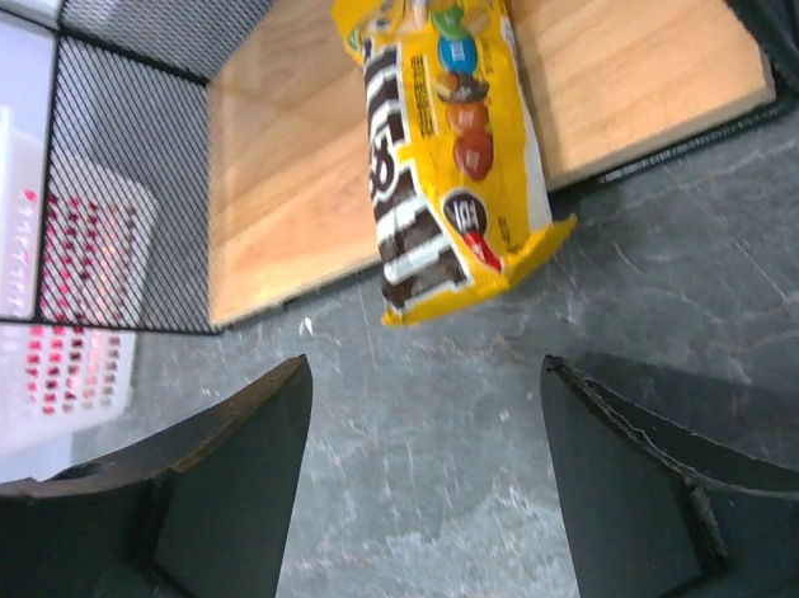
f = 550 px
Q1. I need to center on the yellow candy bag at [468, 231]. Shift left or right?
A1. right

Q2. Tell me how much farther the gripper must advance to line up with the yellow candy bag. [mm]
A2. 14 millimeters

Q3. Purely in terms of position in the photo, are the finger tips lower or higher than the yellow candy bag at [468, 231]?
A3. lower

